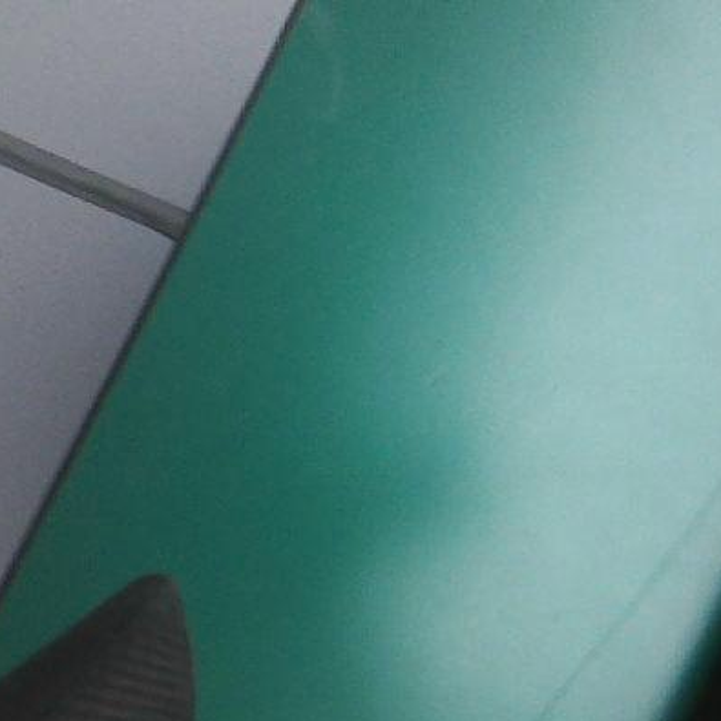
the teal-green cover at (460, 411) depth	26.4 cm
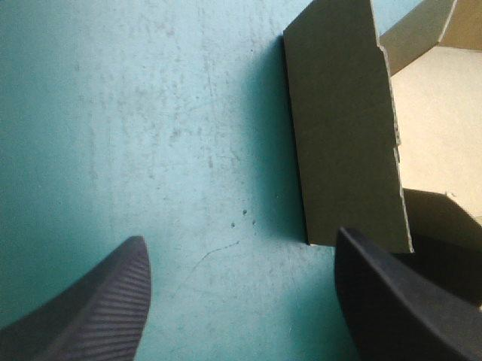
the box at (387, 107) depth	20.0 cm
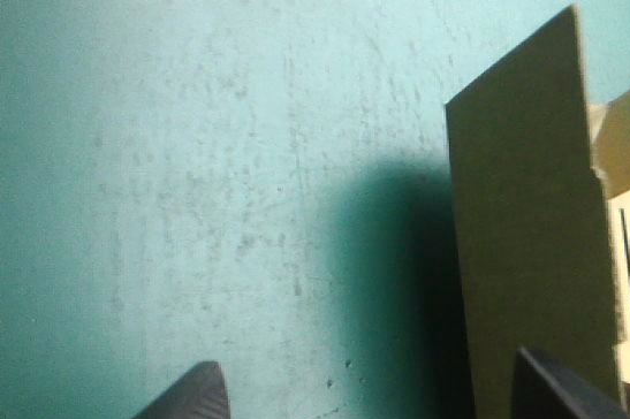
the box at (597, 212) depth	18.4 cm
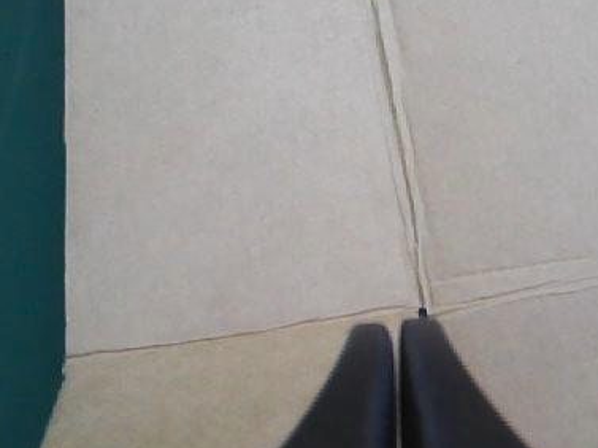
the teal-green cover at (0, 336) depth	22.1 cm
